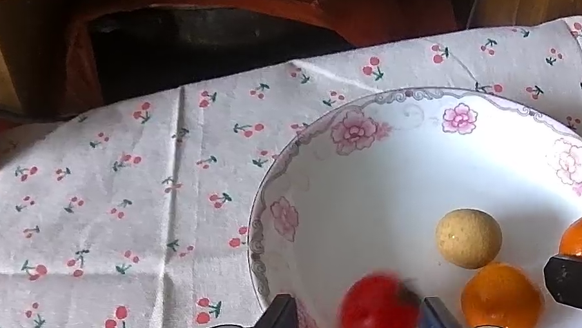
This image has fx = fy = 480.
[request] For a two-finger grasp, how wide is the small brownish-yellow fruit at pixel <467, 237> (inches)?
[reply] 1.2 inches
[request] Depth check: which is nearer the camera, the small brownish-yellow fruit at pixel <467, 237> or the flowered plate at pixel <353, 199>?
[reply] The small brownish-yellow fruit
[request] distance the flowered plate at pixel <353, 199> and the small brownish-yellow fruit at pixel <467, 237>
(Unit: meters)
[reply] 0.064 meters
